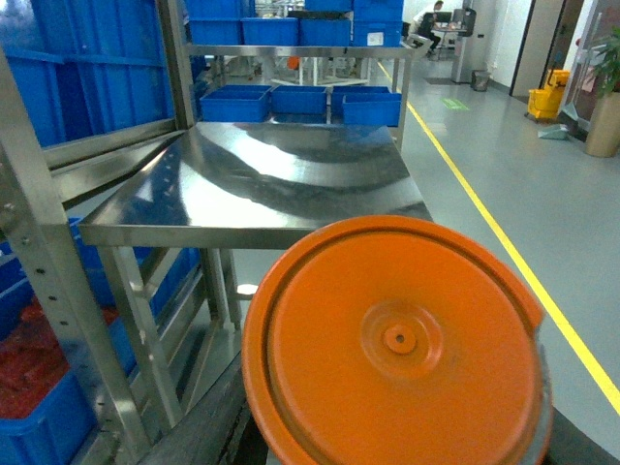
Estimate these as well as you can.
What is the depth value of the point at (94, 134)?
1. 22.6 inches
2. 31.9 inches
2
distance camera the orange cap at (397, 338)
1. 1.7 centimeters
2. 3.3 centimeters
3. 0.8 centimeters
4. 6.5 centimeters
4
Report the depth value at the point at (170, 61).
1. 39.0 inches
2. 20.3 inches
1
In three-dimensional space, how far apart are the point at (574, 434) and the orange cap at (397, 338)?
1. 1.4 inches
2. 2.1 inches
1
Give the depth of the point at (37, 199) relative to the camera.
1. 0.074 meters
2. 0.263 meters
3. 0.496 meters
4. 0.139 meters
3
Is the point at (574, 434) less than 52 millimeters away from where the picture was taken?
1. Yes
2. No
2
